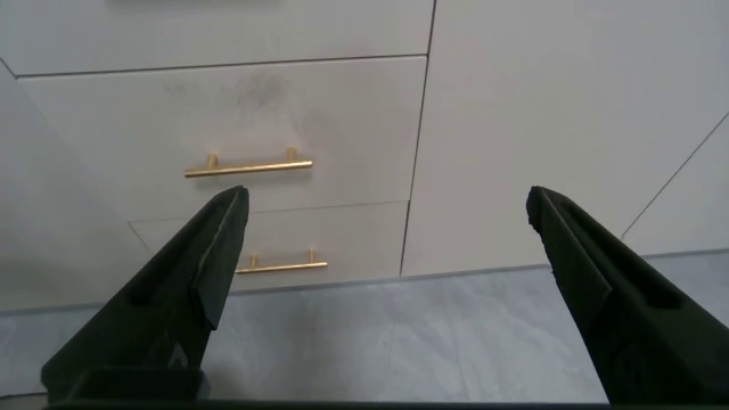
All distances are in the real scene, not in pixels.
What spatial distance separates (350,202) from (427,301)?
1.215 feet

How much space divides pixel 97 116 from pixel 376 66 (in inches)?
12.63

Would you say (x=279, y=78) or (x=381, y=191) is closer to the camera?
(x=279, y=78)

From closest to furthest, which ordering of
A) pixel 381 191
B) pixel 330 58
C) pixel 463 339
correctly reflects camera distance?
pixel 330 58 → pixel 381 191 → pixel 463 339

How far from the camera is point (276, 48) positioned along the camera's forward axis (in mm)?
379

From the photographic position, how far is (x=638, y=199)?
0.661 meters

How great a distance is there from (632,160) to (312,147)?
50.0 centimetres

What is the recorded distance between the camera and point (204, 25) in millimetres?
354

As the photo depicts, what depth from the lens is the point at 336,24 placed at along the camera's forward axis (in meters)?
0.367

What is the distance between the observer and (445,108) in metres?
0.463

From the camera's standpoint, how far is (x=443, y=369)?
74.0cm

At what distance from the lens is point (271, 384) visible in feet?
2.400

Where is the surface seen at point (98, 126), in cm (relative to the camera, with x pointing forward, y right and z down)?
(43.1, -30.7, -8.9)

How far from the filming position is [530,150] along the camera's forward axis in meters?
0.539

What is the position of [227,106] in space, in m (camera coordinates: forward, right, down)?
(0.426, -0.154, -0.111)

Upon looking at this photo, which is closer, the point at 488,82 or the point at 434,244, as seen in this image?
the point at 488,82

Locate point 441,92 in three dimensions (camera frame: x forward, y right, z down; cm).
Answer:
(44.4, 9.5, -13.2)

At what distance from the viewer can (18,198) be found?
514mm

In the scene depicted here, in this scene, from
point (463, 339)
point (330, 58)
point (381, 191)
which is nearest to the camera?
point (330, 58)

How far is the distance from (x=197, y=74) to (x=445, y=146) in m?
0.319

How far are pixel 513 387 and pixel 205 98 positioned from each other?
0.734m

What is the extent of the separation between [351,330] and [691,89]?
2.270ft

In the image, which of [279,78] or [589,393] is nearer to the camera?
[279,78]
